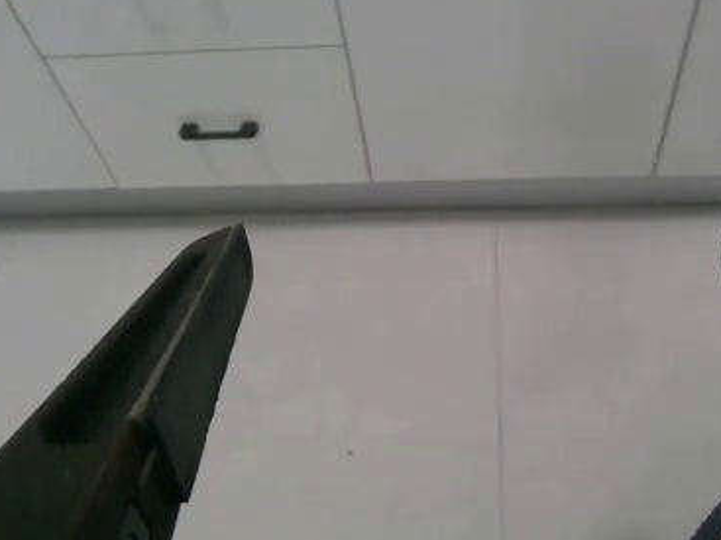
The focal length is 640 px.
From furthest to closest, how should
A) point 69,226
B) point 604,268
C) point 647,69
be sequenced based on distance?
point 69,226 > point 604,268 > point 647,69

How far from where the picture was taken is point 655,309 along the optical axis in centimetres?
86.8

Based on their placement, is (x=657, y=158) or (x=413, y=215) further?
(x=413, y=215)

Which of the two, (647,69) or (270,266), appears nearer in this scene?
(647,69)

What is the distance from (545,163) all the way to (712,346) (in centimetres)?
33.4

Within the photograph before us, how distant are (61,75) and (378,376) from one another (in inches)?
21.90

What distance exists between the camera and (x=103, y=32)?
0.82 meters

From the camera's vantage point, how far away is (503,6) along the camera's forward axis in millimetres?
722

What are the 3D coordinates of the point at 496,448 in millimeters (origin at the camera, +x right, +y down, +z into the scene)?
(164, 218, 776)

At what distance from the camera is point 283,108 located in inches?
34.44

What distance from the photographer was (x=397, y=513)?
0.75 m

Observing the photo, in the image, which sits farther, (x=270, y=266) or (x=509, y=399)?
(x=270, y=266)

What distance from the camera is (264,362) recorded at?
0.91m

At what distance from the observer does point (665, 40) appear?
0.73 m

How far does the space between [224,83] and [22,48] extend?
0.796 feet

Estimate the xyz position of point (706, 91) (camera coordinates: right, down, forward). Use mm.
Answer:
(431, -224, 771)

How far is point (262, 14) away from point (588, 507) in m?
0.68

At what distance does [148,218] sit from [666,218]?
0.84 m

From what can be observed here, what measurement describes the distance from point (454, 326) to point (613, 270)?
253 mm

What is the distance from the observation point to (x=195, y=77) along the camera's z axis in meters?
0.85

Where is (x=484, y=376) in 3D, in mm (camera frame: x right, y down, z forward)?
(162, 141, 843)

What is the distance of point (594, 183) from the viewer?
3.154 feet

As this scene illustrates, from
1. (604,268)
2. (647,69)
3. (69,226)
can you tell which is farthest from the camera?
(69,226)
